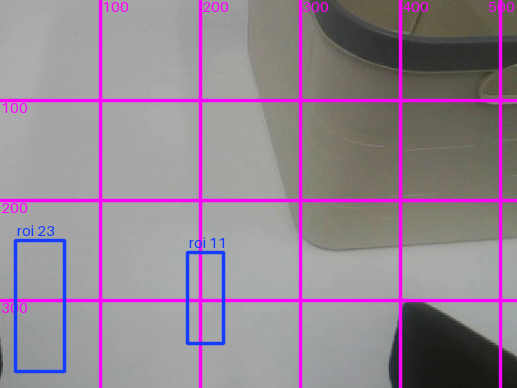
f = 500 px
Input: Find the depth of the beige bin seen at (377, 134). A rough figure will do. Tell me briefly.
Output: 31 cm from the camera.
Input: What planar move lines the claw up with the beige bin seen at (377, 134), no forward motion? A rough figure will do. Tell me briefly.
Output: Jog 11 cm right and 0 cm up.
